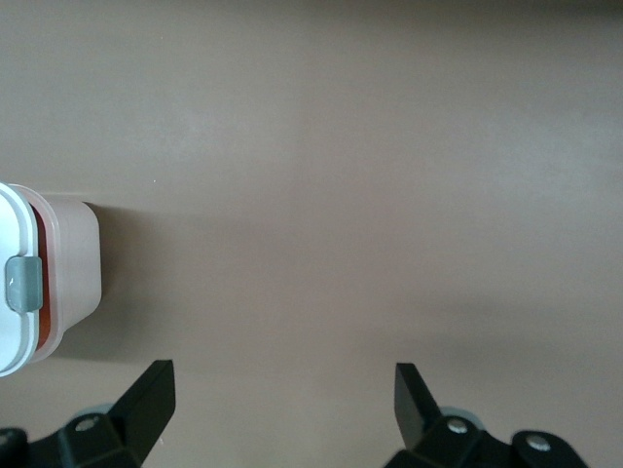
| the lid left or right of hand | Left. |
